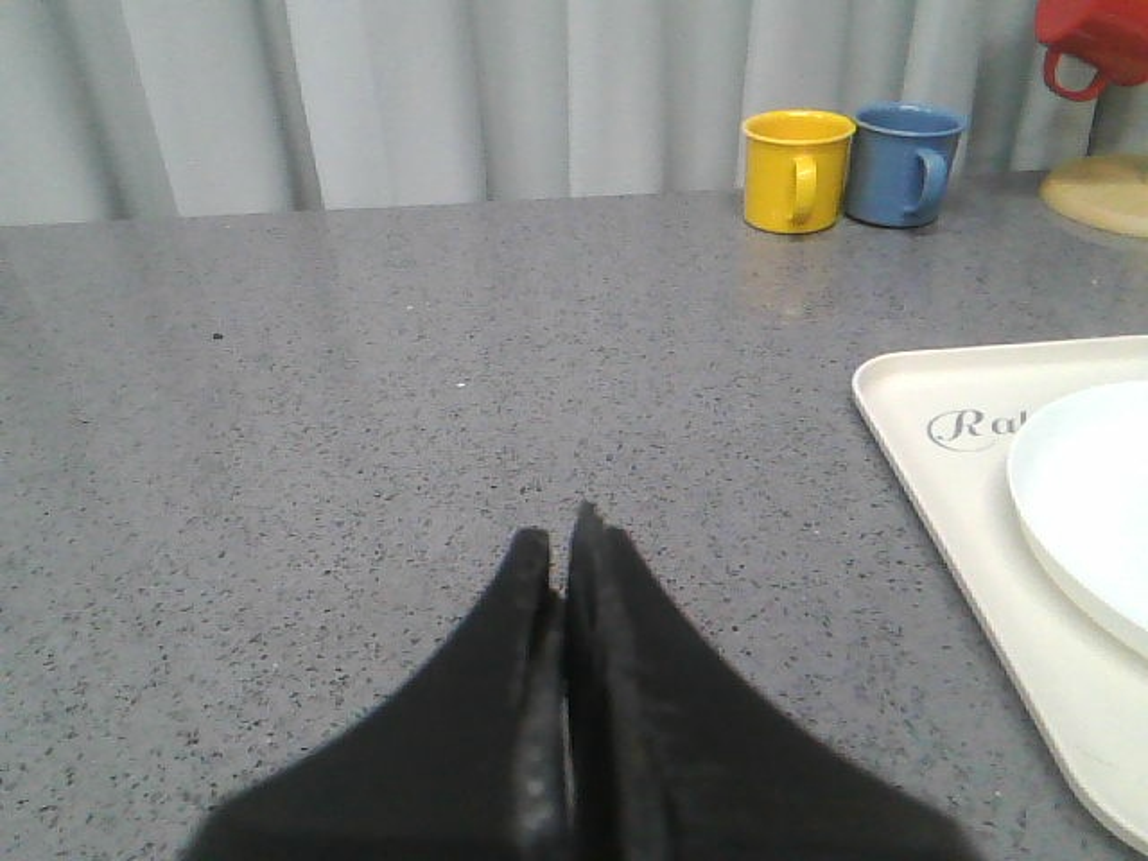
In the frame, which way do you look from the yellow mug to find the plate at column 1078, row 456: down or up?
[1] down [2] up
[1]

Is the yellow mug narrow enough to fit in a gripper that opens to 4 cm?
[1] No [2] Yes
[1]

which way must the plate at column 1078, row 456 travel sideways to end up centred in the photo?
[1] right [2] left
[2]

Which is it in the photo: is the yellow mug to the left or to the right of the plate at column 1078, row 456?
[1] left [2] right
[1]

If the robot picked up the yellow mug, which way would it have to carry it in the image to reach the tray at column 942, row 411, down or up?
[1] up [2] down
[2]

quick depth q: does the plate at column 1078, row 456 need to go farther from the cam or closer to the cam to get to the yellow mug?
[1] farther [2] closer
[1]

